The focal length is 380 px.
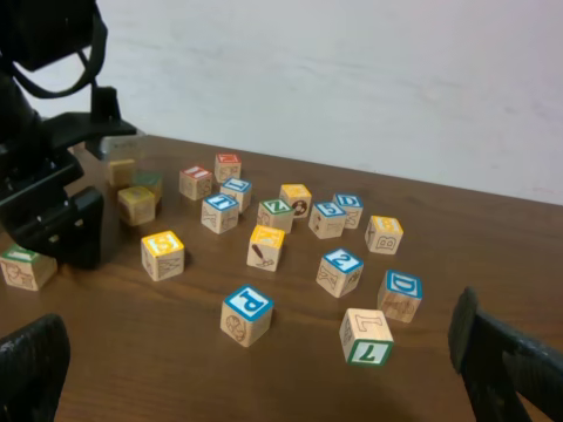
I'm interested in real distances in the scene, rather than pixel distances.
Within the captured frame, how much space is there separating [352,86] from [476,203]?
0.857 ft

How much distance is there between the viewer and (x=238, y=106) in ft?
1.942

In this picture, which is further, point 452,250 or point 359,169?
point 359,169

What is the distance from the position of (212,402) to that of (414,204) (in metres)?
0.411

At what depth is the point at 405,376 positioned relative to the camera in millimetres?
302

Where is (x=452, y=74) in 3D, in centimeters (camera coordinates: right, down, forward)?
(24.0, -19.3, 55.1)

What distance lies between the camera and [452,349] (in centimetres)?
10.1

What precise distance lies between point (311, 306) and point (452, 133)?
1.291ft

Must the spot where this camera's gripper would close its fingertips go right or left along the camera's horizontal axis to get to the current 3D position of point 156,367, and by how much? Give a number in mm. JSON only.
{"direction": "left", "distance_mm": 84}

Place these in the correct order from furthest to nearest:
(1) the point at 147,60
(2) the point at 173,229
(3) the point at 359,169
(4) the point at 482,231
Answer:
(3) the point at 359,169 > (1) the point at 147,60 > (4) the point at 482,231 > (2) the point at 173,229

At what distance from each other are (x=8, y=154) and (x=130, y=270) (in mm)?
143

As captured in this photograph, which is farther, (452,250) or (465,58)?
(465,58)

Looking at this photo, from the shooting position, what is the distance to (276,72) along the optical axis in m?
0.564

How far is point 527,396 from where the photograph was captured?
7.6cm

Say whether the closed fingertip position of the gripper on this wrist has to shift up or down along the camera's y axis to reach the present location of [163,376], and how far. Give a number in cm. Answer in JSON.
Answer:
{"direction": "down", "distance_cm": 8.3}

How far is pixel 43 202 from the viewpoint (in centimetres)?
27.4

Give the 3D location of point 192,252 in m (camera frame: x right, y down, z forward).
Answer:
(-0.091, 0.043, 0.385)

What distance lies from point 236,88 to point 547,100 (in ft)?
1.470

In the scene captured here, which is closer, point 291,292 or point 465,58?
point 291,292

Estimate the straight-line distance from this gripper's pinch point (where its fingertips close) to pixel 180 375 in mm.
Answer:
203

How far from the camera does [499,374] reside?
8.3 cm

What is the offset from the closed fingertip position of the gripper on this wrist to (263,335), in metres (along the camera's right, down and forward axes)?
(-0.009, 0.068, 0.216)

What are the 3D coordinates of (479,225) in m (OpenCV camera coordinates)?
(0.269, 0.020, 0.537)

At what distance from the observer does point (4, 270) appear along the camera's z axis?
0.974ft

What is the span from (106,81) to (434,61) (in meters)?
0.493

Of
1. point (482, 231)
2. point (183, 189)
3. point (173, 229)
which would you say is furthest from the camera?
point (482, 231)

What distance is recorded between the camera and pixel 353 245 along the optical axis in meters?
0.445
